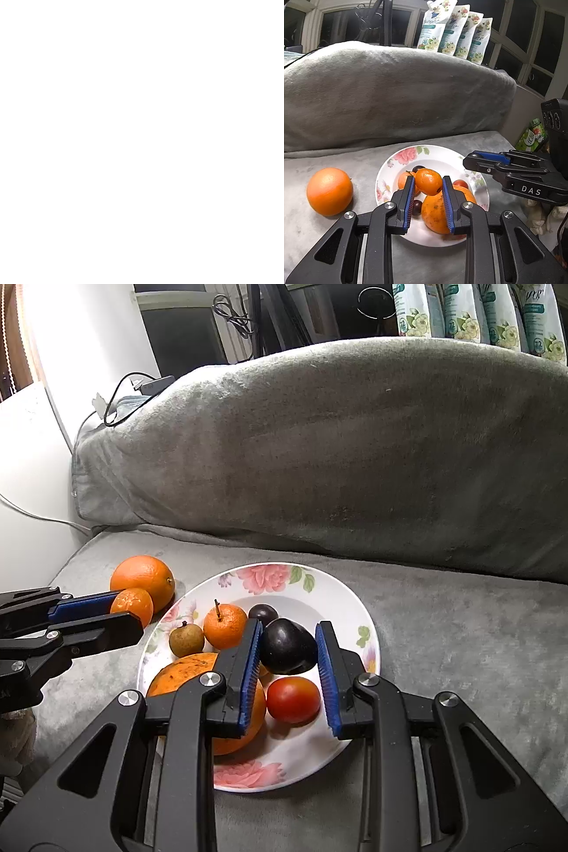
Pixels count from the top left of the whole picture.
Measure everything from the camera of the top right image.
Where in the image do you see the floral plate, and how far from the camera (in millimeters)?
(438, 153), 257 millimeters

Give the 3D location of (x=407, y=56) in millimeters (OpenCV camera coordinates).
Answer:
(-32, -144, 191)

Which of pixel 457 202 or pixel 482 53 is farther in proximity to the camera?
pixel 482 53

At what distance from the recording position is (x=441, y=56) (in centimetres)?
22.0

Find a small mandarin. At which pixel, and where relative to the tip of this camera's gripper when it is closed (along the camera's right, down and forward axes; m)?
(428,181), offset (0.000, -0.004, -0.018)

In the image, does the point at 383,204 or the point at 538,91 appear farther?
the point at 538,91

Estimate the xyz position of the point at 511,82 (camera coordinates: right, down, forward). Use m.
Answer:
(0.262, -0.186, 0.325)

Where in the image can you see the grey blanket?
(289, 218)

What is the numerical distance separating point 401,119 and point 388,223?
0.719 feet

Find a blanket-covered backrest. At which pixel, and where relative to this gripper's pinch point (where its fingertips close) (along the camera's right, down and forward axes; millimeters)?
(379,94), offset (-81, -118, 75)

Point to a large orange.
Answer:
(329, 191)

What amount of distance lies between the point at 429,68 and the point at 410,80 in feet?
0.143

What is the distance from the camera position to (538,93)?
126.7cm

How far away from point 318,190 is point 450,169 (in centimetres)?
22.2

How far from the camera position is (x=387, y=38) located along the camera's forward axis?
22.8cm

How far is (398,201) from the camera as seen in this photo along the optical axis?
85mm

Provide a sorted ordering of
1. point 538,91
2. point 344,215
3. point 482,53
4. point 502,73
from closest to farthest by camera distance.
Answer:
point 344,215
point 502,73
point 482,53
point 538,91

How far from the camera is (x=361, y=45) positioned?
161 mm

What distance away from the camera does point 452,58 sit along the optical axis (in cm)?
23.1

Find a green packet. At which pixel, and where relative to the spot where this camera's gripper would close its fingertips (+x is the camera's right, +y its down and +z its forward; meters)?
(533, 135), offset (0.584, -0.076, 0.434)

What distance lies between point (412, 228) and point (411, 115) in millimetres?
206

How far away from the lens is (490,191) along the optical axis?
23.3cm

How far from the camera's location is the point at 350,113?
0.657ft
